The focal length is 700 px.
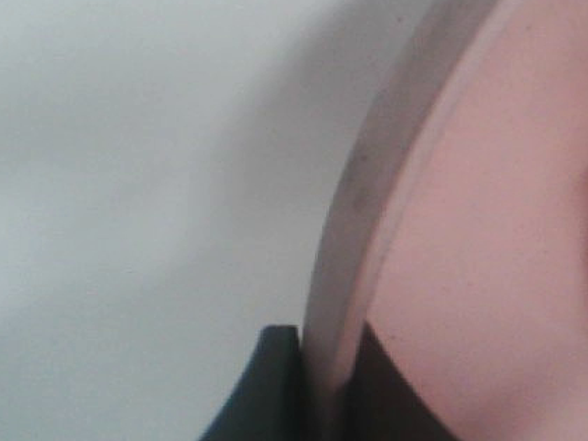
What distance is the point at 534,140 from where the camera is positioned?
124 mm

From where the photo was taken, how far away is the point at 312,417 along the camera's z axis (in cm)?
9.5

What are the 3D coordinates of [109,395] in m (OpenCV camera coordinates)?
(-0.052, 0.049, 0.202)

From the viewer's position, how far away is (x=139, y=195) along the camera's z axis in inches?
7.47

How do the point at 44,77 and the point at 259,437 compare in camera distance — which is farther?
the point at 44,77

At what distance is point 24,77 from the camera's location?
167mm

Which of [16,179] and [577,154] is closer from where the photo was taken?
[577,154]

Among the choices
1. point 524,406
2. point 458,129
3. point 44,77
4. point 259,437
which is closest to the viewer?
point 259,437

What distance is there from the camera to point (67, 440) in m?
0.200

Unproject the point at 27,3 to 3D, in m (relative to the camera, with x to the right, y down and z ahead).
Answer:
(-0.062, -0.051, 0.163)

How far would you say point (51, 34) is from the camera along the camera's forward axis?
0.168 metres

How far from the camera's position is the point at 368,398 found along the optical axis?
0.090 meters

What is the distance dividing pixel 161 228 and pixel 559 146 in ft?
0.363

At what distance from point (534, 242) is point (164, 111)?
0.336ft

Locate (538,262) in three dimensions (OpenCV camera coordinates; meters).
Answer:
(0.047, 0.008, 0.135)

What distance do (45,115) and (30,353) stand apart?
0.207ft

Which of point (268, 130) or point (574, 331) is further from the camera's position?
point (268, 130)

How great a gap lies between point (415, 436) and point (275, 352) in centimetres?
2.6

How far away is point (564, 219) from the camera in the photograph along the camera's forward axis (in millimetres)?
134

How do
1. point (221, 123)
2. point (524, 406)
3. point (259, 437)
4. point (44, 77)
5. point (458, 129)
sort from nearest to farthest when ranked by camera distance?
1. point (259, 437)
2. point (458, 129)
3. point (524, 406)
4. point (44, 77)
5. point (221, 123)

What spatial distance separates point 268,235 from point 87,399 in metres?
0.069

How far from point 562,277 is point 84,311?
122 mm

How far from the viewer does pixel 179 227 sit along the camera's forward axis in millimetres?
198
